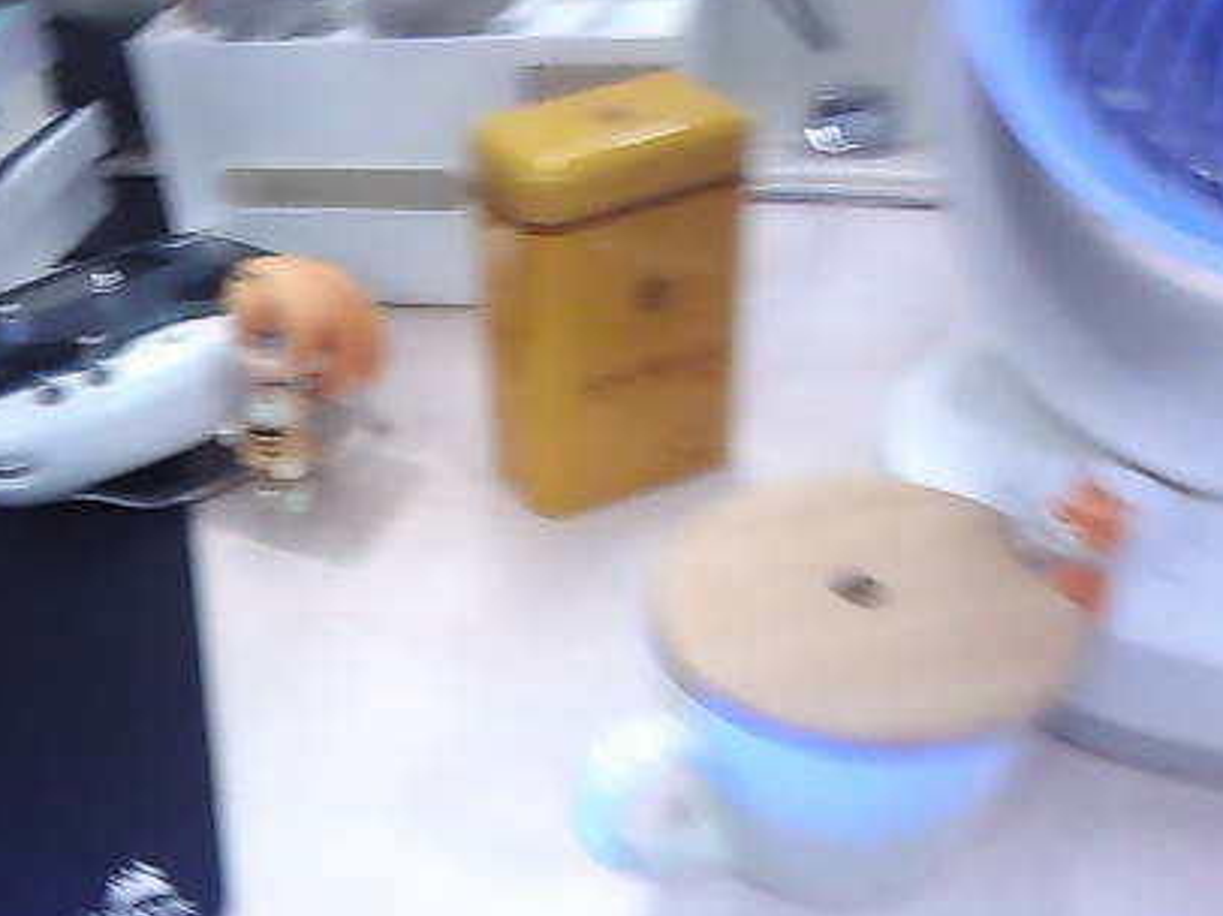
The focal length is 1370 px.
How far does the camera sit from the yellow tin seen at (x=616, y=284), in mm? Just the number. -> 457
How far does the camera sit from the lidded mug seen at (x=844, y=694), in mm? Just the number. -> 313
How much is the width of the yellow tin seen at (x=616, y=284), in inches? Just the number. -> 3.5
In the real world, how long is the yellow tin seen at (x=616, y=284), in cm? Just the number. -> 14.1
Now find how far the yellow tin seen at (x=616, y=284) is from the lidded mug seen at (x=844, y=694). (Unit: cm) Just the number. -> 19.7
